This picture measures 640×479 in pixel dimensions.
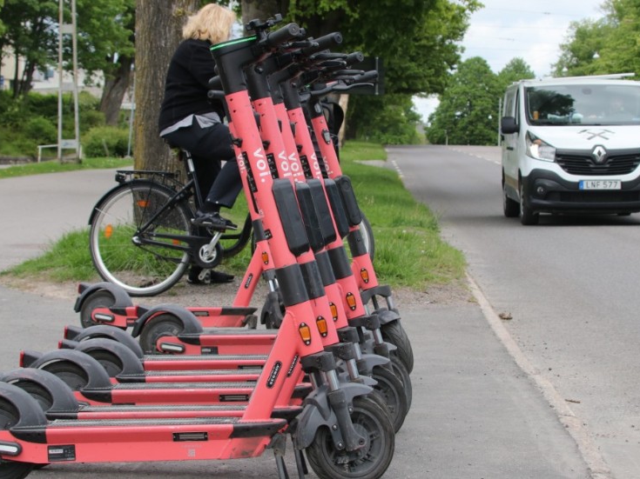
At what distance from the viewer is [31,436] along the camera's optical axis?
419cm

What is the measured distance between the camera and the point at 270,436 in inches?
162

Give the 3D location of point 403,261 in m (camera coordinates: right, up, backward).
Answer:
(0.75, -0.19, -9.75)

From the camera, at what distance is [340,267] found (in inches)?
199

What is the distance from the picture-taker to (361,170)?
1221 inches

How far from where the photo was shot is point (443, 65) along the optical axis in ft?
203

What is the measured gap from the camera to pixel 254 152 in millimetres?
4307

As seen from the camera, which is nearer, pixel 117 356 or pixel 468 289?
pixel 117 356

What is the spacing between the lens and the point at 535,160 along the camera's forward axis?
15567 mm

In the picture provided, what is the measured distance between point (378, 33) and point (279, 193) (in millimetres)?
18611

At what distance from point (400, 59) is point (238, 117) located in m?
22.5

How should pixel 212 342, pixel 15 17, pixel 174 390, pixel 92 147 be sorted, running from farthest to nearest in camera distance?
1. pixel 15 17
2. pixel 92 147
3. pixel 212 342
4. pixel 174 390

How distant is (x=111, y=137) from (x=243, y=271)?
34.4 metres

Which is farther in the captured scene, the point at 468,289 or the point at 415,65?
the point at 415,65

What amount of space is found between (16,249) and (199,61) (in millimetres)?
4823

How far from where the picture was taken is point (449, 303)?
8.67 m

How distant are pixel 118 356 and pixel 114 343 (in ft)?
0.25

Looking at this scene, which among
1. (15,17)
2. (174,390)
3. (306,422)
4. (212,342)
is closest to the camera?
(306,422)

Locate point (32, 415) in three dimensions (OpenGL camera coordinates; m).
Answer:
(-1.10, -0.68, -4.24)

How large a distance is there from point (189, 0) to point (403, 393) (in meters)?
6.42

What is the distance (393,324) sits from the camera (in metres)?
5.61

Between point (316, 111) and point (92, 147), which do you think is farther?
point (92, 147)

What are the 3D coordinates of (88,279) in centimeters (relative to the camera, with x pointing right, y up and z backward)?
(-189, -33, -902)
